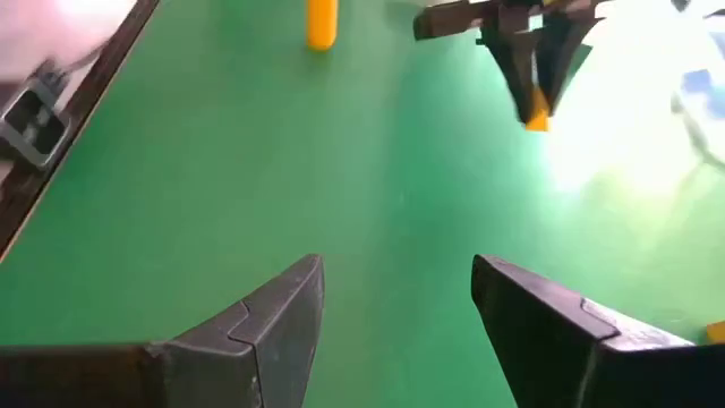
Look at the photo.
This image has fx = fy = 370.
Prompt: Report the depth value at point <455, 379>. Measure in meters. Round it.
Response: Around 0.23 m.

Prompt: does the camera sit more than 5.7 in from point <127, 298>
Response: Yes.

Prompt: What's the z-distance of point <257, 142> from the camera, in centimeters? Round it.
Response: Around 32 cm.

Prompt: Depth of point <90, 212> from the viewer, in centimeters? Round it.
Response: Around 27 cm.

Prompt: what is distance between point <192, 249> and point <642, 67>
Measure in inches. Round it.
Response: Around 22 in.

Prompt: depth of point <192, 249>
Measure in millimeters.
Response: Around 260 mm.

